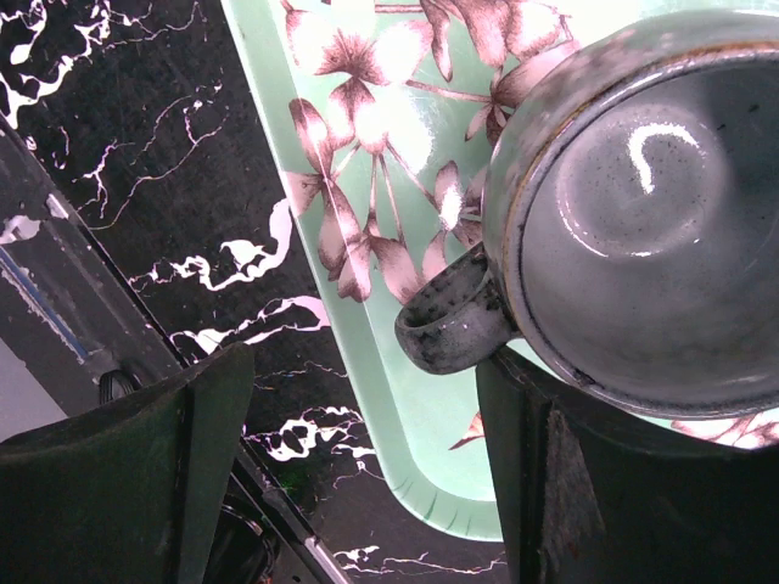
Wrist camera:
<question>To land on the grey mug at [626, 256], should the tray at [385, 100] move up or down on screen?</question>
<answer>down</answer>
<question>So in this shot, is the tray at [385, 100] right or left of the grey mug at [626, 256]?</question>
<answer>left</answer>
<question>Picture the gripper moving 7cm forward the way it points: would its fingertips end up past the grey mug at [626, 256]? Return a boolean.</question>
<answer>true</answer>
